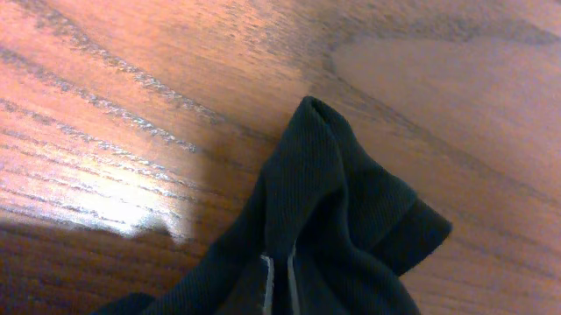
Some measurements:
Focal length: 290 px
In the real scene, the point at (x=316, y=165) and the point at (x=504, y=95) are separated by 9.0 centimeters, point to point.
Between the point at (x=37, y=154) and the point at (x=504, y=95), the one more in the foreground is the point at (x=37, y=154).
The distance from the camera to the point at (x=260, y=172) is 9.8 centimeters.
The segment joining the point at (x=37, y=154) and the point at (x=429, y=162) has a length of 13.5 centimeters.
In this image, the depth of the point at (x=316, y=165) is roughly 8.6 centimeters.
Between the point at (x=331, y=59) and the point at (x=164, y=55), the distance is 5.7 centimeters.
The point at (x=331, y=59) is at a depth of 10.1 centimeters.
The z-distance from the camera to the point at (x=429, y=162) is 11.0 centimeters.
